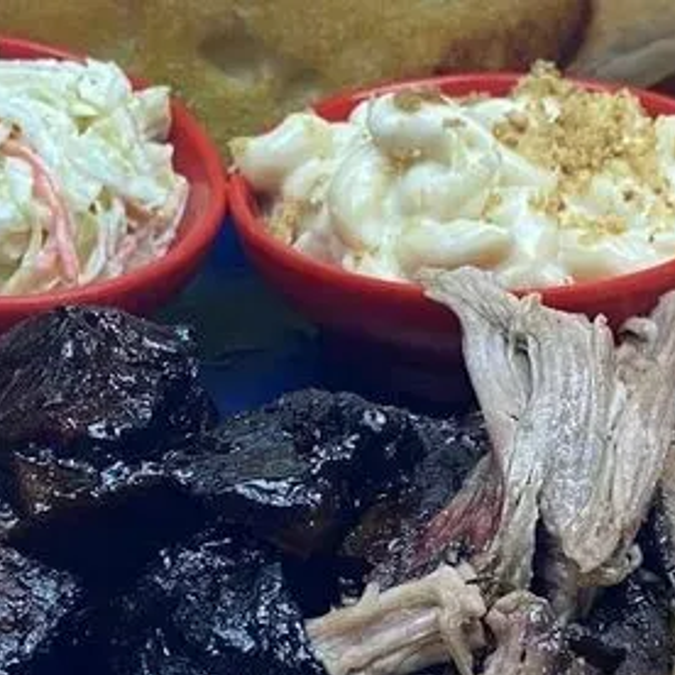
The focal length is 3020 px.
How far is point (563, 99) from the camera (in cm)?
64.6
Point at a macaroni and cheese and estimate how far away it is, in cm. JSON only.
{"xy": [492, 184], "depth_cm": 60.9}
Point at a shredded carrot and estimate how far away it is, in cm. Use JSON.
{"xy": [55, 209], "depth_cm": 60.9}
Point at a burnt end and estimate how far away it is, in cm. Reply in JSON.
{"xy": [64, 394], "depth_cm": 52.9}
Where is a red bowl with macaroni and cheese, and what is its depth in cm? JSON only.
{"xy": [424, 324], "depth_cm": 60.0}
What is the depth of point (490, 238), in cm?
59.3
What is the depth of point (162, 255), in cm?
62.4
